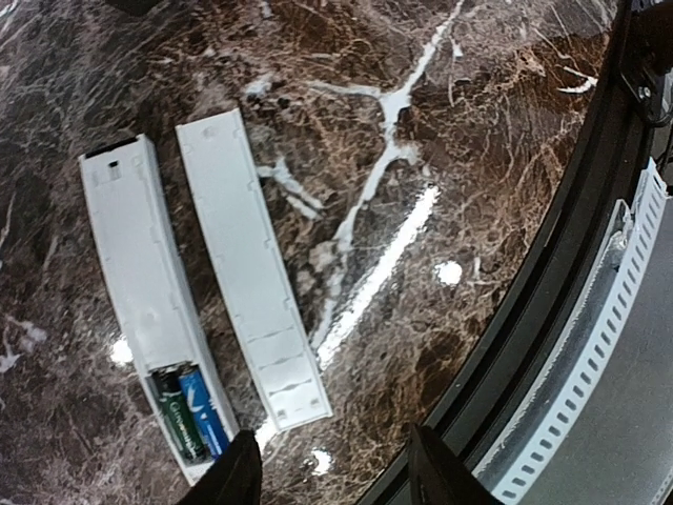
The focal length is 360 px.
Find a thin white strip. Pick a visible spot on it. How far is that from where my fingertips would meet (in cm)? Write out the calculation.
Where the fingertips would meet: pixel (336, 445), depth ≈ 9.2 cm
Thin white strip: pixel (232, 210), depth ≈ 15.3 cm
Ahead = object depth - fingertip depth = 15.3 - 9.2 = 6.1 cm
Right of the fingertips ≈ -4.3 cm
Down from the fingertips ≈ -7.3 cm
Distance = sqrt(ahead^2 + right^2 + down^2) = sqrt(6.1^2 + (-4.3)^2 + (-7.3)^2) = 10.4 cm
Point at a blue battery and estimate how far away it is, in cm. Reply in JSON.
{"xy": [192, 384], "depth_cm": 13.1}
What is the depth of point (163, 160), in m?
0.15
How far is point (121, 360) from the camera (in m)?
0.14
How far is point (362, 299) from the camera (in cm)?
16.7
